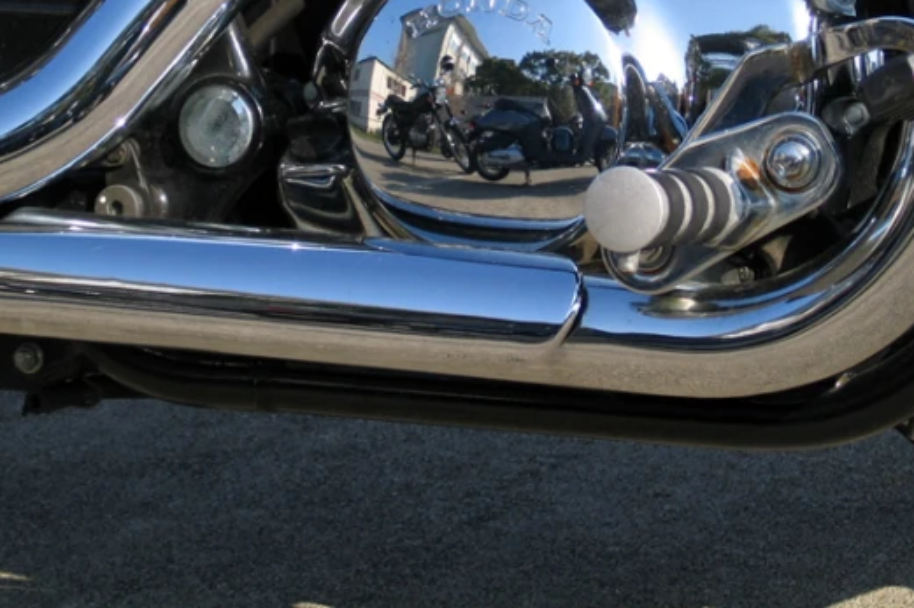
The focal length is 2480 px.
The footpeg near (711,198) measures 53 mm across.
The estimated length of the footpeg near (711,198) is 117 mm.
